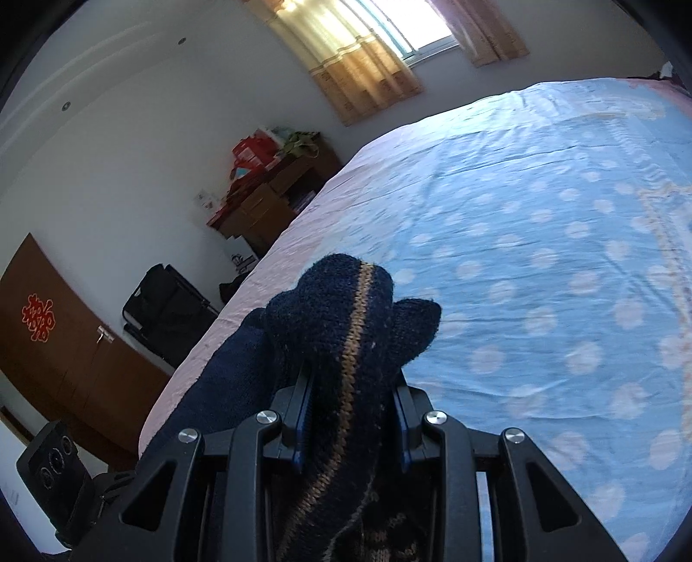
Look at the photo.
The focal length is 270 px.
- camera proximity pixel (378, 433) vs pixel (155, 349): pixel (378, 433)
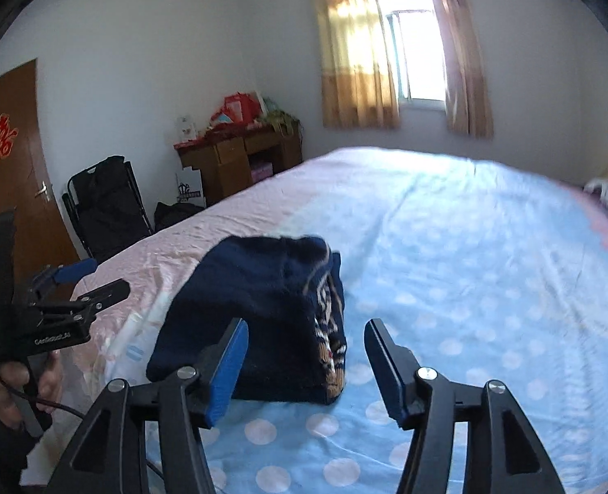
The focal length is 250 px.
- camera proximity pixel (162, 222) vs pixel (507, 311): pixel (507, 311)
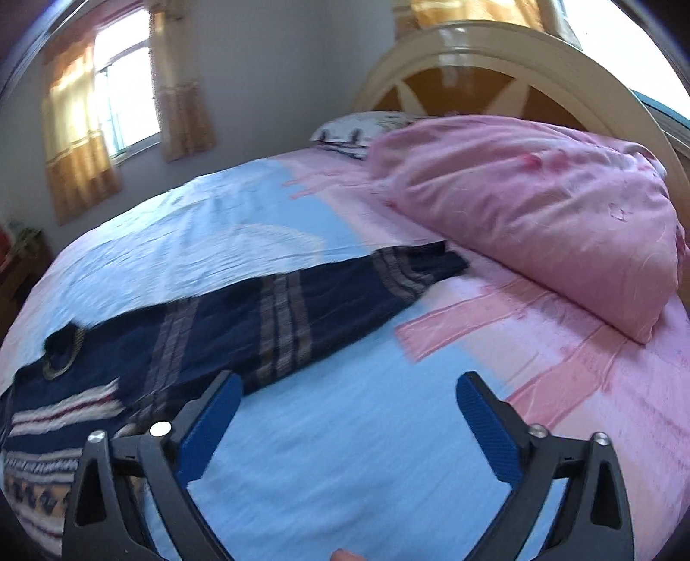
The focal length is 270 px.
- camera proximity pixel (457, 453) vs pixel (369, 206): pixel (457, 453)
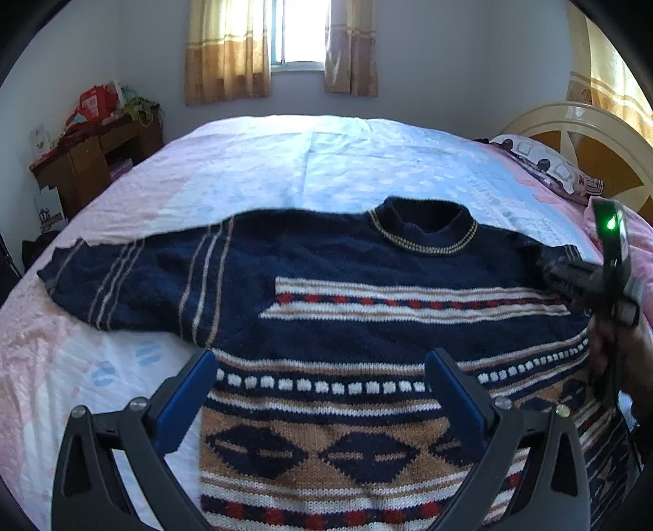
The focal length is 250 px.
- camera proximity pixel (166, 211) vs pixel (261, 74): pixel (166, 211)
